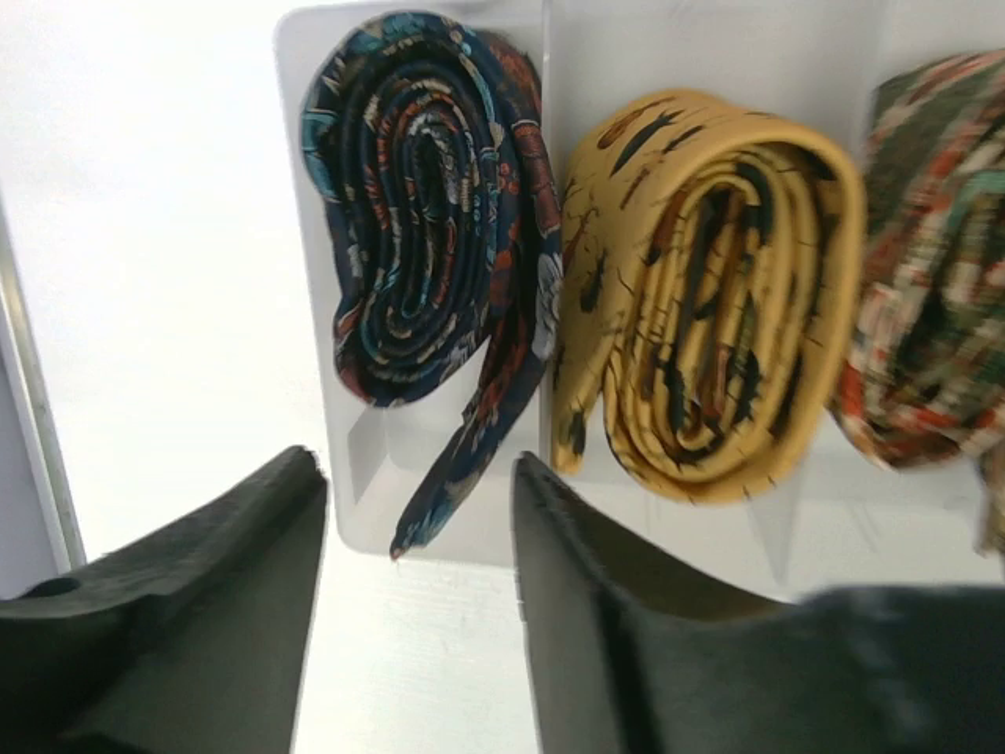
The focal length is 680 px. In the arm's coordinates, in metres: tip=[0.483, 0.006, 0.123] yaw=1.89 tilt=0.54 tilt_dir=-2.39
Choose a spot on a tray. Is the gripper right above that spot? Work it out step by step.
Tray: at (855, 525)
Spot straight below the gripper: (467, 374)
Offset right in the picture ≈ 0.134 m
Offset up in the picture ≈ -0.074 m
Picture right, in the arm's axes = (cos(yaw), sin(yaw)) = (cos(1.89), sin(1.89)) = (-0.314, 0.949)
Picture up, in the arm's axes = (-sin(yaw), cos(yaw)) = (-0.949, -0.314)
Move = offset right × picture right + offset up × picture up = 0.134 × (-0.314, 0.949) + (-0.074) × (-0.949, -0.314) = (0.028, 0.150) m
Goal = tip + move = (0.483, 0.006) + (0.028, 0.150) = (0.511, 0.156) m
Length of the move = √(0.028² + 0.150²) = 0.153 m
Lined up (within 0.02 m)? 0.153 ≥ 0.02, so no
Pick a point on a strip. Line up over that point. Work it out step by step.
Strip: at (424, 153)
Spot straight below the gripper: (467, 374)
Offset right in the picture ≈ -0.016 m
Offset up in the picture ≈ 0.059 m
Picture right, in the arm's axes = (cos(yaw), sin(yaw)) = (cos(1.89), sin(1.89)) = (-0.314, 0.949)
Picture up, in the arm's axes = (-sin(yaw), cos(yaw)) = (-0.949, -0.314)
Move = offset right × picture right + offset up × picture up = -0.016 × (-0.314, 0.949) + 0.059 × (-0.949, -0.314) = (-0.051, -0.034) m
Goal = tip + move = (0.483, 0.006) + (-0.051, -0.034) = (0.432, -0.028) m
Length of the move = √((-0.051)² + (-0.034)²) = 0.061 m
Lined up before the move (within 0.02 m)? 0.061 ≥ 0.02, so no
